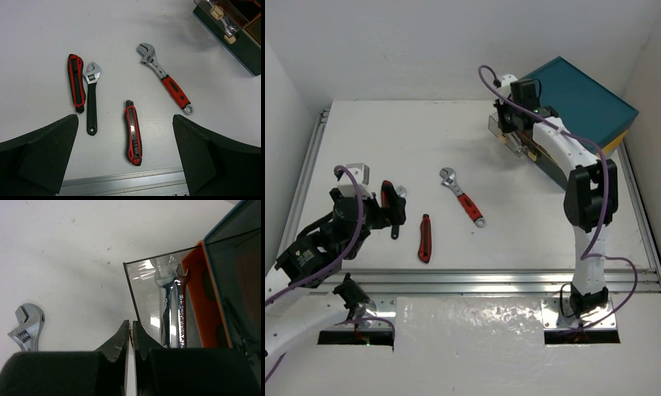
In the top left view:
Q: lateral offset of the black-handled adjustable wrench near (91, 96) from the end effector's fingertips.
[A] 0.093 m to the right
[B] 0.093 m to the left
[B] 0.093 m to the left
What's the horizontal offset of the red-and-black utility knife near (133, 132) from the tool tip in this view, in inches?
0.4 in to the right
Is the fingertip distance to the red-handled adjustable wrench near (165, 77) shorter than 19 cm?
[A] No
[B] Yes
[A] No
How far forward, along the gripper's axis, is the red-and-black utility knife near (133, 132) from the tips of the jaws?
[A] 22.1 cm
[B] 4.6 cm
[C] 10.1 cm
[C] 10.1 cm
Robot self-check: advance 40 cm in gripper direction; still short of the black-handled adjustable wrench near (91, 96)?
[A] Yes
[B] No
[B] No
